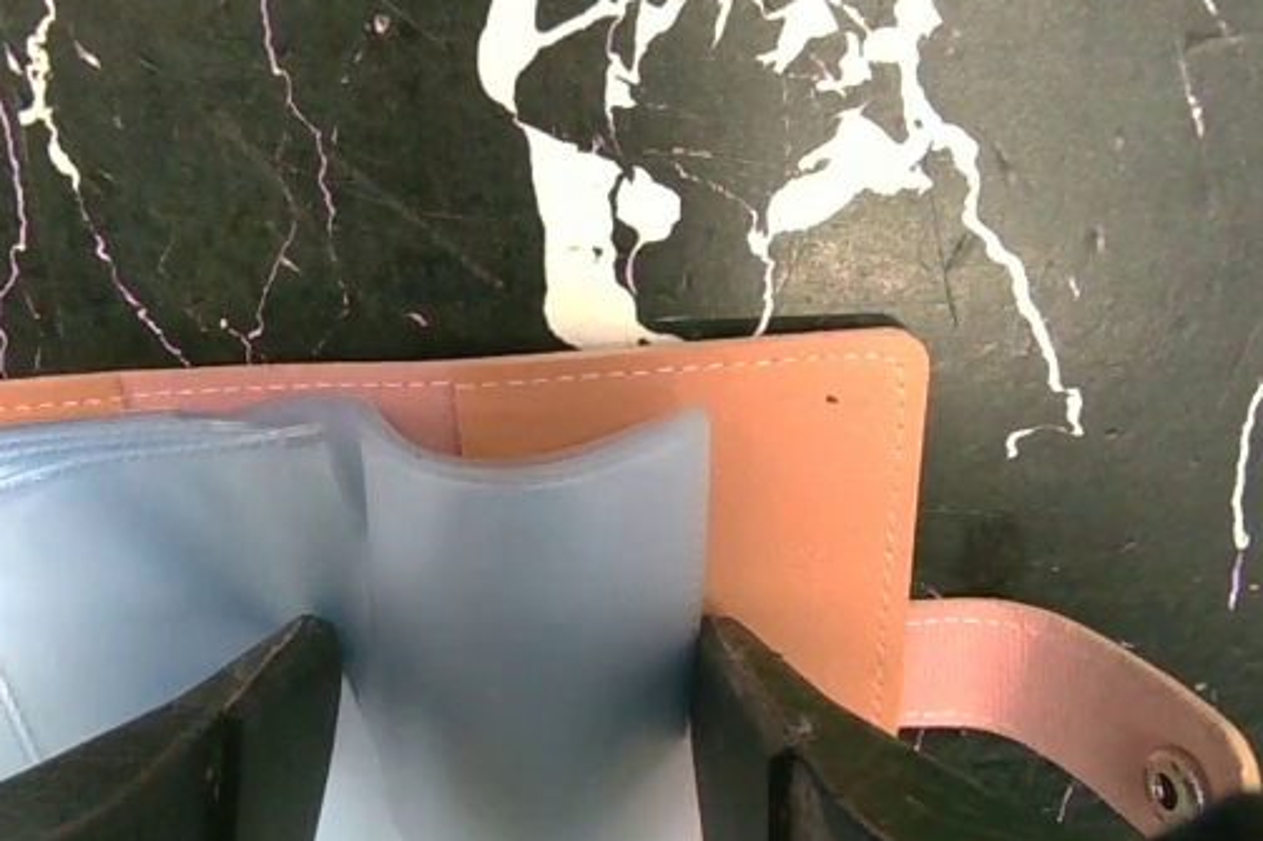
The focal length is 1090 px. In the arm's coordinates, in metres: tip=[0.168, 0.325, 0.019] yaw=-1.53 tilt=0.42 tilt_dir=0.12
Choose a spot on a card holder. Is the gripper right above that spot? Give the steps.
Card holder: pixel (804, 478)
Going straight down, the gripper lands at: (506, 642)
Error right in the image ≈ 0.039 m
Error up in the image ≈ 0.023 m
Image right, in the arm's axes = (cos(yaw), sin(yaw)) = (cos(-1.53), sin(-1.53)) = (0.041, -0.999)
Image up, in the arm's axes = (-sin(yaw), cos(yaw)) = (0.999, 0.041)
Move = error right × image right + error up × image up = 0.039 × (0.041, -0.999) + 0.023 × (0.999, 0.041) = (0.025, -0.038) m
New position = tip + move = (0.168, 0.325) + (0.025, -0.038) = (0.193, 0.287) m
Length of the move = √(0.025² + (-0.038)²) = 0.045 m
Lined up (within 0.02 m)? 0.045 ≥ 0.02, so no
